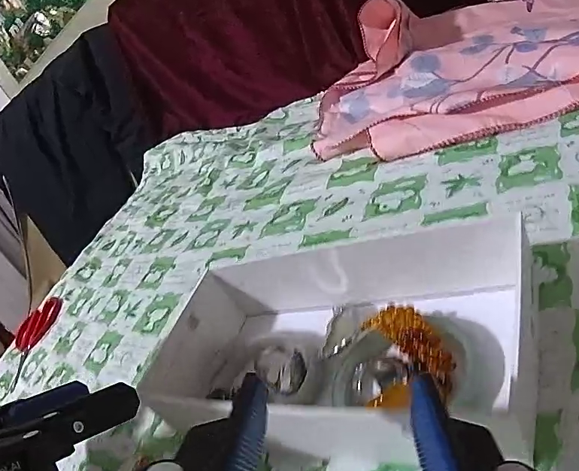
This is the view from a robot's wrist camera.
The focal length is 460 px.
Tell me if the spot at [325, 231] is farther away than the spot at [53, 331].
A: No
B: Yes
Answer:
A
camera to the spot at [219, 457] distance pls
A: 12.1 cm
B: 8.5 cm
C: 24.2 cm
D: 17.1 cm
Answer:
B
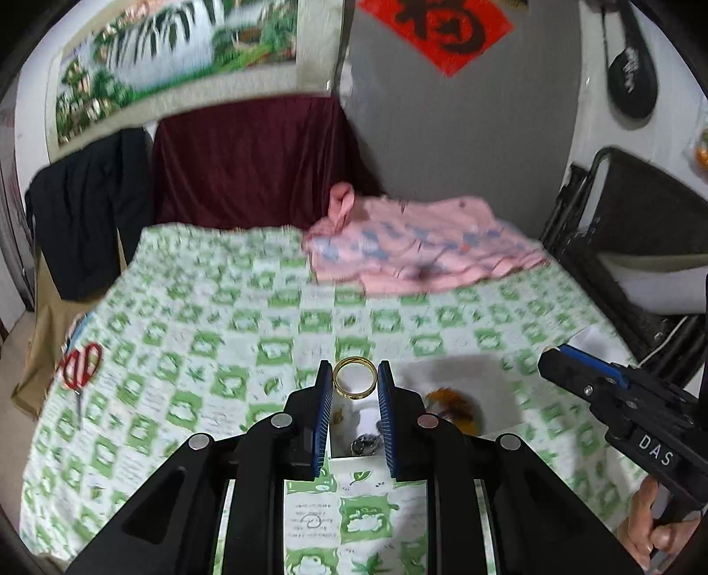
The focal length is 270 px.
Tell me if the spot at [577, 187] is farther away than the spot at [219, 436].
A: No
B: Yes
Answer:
B
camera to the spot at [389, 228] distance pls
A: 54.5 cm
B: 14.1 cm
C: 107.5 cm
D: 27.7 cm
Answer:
A
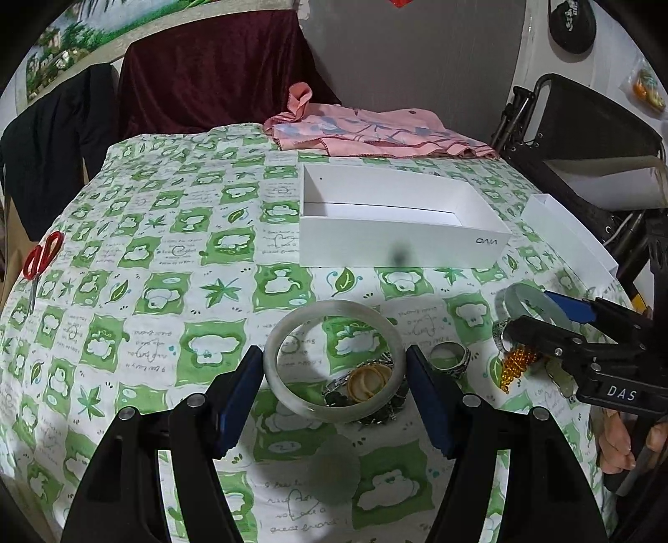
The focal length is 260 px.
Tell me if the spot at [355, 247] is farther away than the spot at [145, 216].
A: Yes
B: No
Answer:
B
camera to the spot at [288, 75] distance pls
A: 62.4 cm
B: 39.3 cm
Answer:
B
